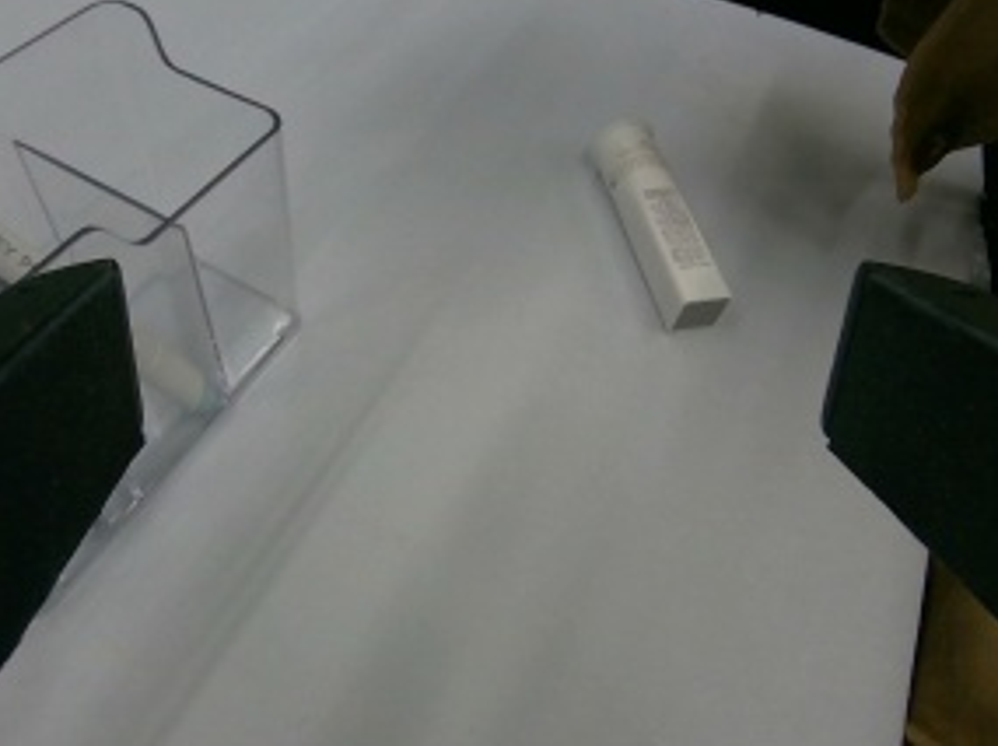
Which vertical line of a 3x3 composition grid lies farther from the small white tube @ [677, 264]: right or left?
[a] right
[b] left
b
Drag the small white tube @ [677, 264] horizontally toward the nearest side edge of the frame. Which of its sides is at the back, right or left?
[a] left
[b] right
a
